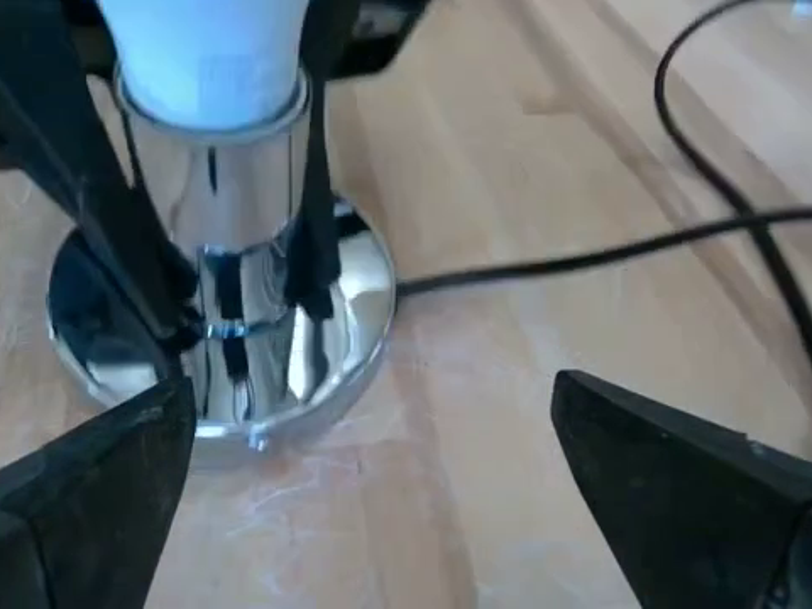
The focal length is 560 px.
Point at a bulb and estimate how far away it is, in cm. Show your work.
Pixel: (207, 51)
Edge pixels: (122, 65), (298, 65)
Apparent size = 298 - 122 = 176 px
Actual size ≈ 3.1 cm
Depth = focal length · actual size / apparent size = 560 · 3.1 / 176 = 9.9 cm
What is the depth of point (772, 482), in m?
0.064
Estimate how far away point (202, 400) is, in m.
0.137
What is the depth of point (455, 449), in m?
0.148
